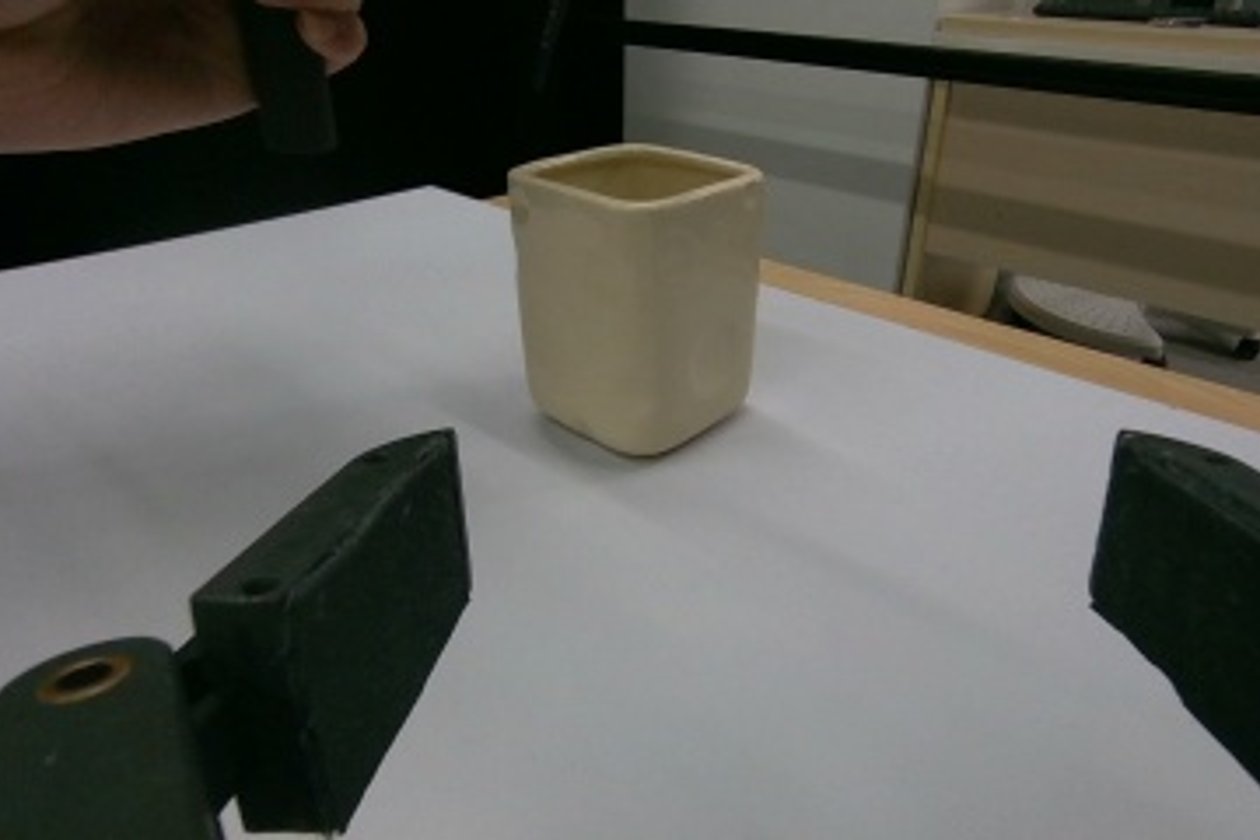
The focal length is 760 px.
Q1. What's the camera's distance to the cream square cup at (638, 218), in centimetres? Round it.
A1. 25cm

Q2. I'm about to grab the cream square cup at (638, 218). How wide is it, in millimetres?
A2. 94mm

